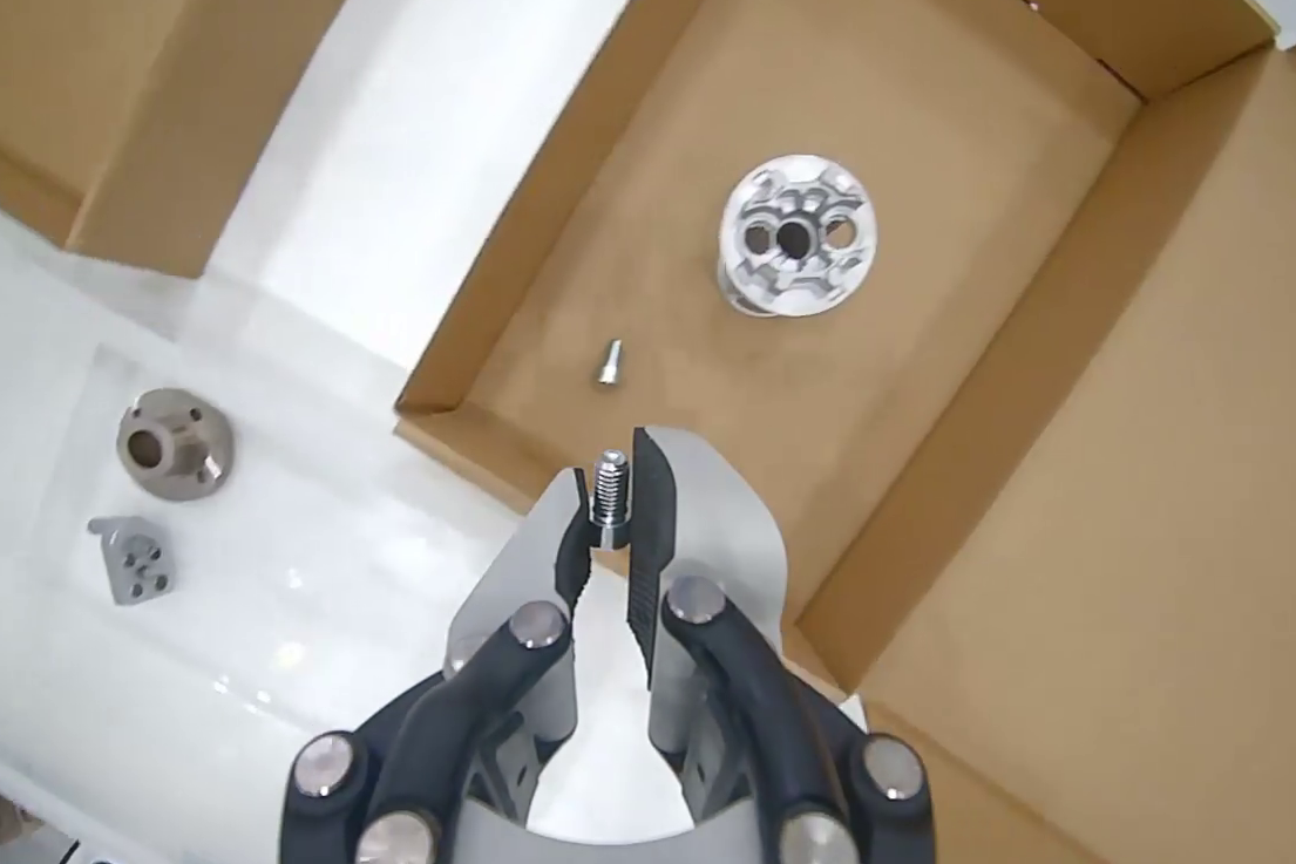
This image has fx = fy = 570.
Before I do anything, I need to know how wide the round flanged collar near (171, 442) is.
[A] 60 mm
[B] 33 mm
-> [A] 60 mm
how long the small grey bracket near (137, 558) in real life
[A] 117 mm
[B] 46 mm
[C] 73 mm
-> [B] 46 mm
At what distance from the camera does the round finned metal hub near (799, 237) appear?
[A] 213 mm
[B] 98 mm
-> [A] 213 mm
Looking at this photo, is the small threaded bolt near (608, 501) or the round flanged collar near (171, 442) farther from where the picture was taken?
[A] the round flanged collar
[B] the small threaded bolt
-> [A] the round flanged collar
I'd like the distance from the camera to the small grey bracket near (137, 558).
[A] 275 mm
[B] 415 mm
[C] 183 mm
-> [A] 275 mm
